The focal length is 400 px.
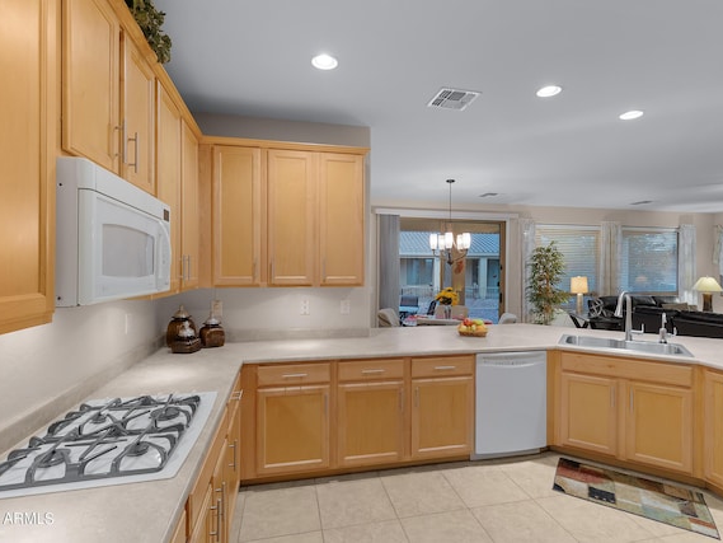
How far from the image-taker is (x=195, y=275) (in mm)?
2635

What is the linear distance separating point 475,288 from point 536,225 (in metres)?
1.62

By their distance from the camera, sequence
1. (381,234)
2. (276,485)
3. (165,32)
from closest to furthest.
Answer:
(165,32) → (276,485) → (381,234)

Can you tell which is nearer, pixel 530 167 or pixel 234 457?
pixel 234 457

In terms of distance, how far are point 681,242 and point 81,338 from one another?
384 inches

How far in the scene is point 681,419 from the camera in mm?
2592

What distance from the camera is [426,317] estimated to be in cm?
618

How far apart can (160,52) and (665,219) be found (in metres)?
9.23

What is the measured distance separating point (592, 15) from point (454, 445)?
2.69 m

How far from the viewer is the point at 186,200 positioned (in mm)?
2435

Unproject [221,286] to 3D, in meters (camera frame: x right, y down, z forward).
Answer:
(-0.98, 0.11, 2.81)

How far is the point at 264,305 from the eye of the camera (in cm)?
316

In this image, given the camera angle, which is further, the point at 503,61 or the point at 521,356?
the point at 521,356

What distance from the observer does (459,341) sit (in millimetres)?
3134

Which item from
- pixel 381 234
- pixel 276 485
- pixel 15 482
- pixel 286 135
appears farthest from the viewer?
pixel 381 234

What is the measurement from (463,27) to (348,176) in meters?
1.30

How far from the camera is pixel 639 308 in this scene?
18.5ft

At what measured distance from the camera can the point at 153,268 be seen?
1.57m

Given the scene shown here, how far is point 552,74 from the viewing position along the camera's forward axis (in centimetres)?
239

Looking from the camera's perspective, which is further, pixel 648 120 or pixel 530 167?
pixel 530 167

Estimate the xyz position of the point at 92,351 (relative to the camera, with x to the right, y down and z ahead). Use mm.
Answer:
(-1247, 371, 1877)

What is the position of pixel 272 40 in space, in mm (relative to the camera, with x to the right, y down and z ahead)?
(-459, -1196, 2075)

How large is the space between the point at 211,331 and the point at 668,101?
142 inches
